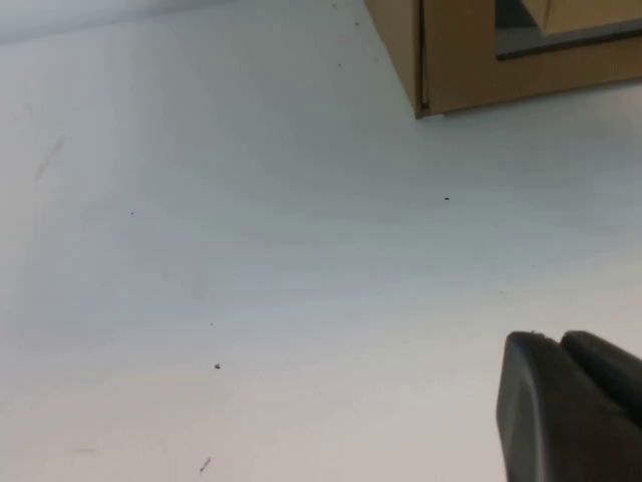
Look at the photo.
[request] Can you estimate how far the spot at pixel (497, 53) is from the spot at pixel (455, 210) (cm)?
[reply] 11cm
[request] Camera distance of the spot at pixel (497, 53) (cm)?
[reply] 39cm
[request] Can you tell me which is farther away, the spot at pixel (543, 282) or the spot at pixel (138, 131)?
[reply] The spot at pixel (138, 131)
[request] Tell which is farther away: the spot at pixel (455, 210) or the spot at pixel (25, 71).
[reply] The spot at pixel (25, 71)
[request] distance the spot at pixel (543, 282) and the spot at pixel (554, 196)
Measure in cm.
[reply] 7cm
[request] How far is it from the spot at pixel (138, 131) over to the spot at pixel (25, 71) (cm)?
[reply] 20cm
